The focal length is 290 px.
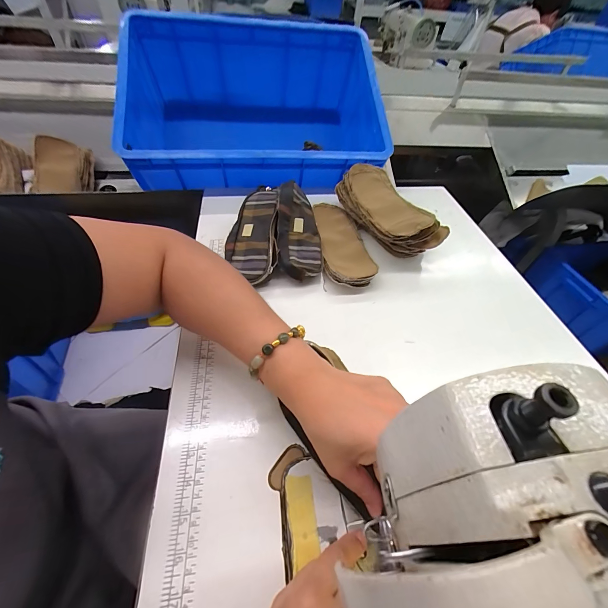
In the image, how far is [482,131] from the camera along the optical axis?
86.2 cm

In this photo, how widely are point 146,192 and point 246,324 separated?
1.547ft

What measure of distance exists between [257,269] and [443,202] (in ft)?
1.474

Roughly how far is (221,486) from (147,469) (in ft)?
0.408

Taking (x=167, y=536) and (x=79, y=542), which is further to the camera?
(x=79, y=542)

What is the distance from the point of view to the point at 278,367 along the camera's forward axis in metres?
0.251

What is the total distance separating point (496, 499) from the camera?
8.3cm

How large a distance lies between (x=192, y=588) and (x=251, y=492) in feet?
0.239

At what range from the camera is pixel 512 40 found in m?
1.742

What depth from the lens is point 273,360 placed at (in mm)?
256

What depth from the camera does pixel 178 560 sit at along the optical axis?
0.229 m

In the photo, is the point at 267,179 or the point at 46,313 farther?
the point at 267,179

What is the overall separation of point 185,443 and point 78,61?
93.8cm

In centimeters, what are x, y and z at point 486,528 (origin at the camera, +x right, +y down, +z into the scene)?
(5.3, 6.6, 8.4)

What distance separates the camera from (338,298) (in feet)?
1.398

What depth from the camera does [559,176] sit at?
870mm

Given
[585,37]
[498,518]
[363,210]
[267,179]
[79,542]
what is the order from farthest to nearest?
[585,37], [267,179], [363,210], [79,542], [498,518]

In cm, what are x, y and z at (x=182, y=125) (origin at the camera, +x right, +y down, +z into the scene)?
(-32.6, -47.8, 76.5)

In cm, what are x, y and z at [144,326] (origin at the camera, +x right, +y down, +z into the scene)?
(-42.8, 6.0, 76.9)

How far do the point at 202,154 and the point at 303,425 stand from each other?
0.501m

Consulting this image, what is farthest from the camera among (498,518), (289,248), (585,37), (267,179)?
(585,37)

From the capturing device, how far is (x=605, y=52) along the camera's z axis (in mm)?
1206

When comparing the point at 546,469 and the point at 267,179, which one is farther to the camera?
the point at 267,179
